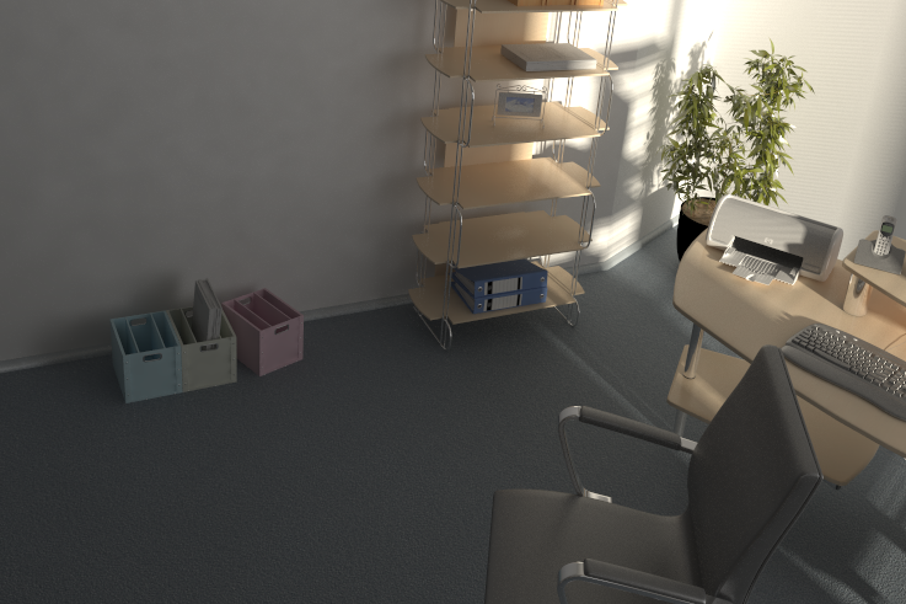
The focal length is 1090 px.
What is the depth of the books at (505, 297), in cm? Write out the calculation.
Endpoints: (457, 293), (546, 290)
Physical span ≈ 36.8 cm
Span in pixels = √((546 - 457)² + (293 - 290)²) = 89 px
Distance from the camera = focal length × physical span / span in pixels = 1090 × 36.8 / 89 = 450.7 cm
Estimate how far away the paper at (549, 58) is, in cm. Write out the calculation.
Endpoints: (504, 57), (593, 57)
Physical span ≈ 33.2 cm
Span in pixels = 593 - 504 = 89 px
Distance from the camera = focal length × physical span / span in pixels = 1090 × 33.2 / 89 = 406.6 cm
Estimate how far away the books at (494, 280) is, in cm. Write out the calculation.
Endpoints: (458, 284), (546, 270)
Physical span ≈ 36.5 cm
Span in pixels = √((546 - 458)² + (284 - 270)²) = 89 px
Distance from the camera = focal length × physical span / span in pixels = 1090 × 36.5 / 89 = 447.0 cm
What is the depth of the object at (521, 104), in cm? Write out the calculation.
Endpoints: (494, 104), (544, 104)
Physical span ≈ 18.8 cm
Span in pixels = 544 - 494 = 50 px
Distance from the camera = focal length × physical span / span in pixels = 1090 × 18.8 / 50 = 409.8 cm
